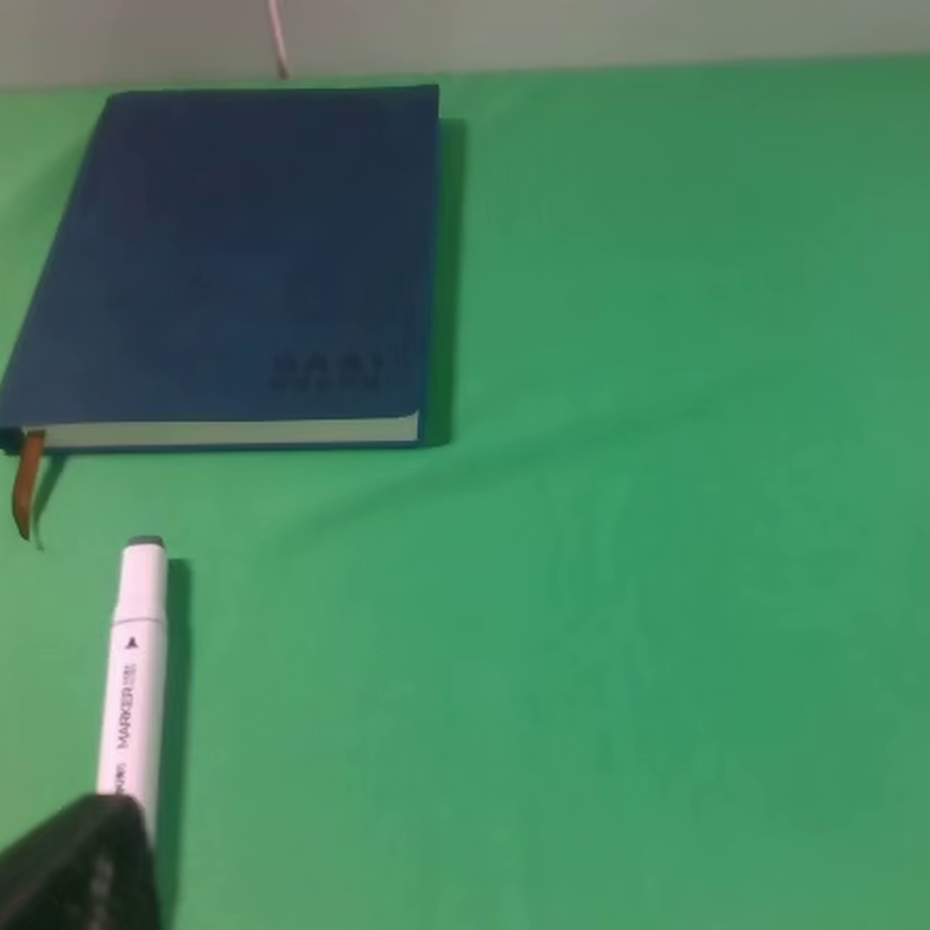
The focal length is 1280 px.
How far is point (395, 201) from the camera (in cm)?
55.5
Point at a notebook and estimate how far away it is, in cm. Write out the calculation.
Position in the image: (233, 296)
Endpoints: (42, 272), (432, 266)
Span in pixels = sqrt((432 - 42)^2 + (272 - 266)^2) = 390 px
Physical span ≈ 15.7 cm
Depth = focal length * physical span / span in pixels = 1280 * 15.7 / 390 = 51.5 cm
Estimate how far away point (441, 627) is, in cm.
43.3
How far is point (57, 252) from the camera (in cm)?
53.2
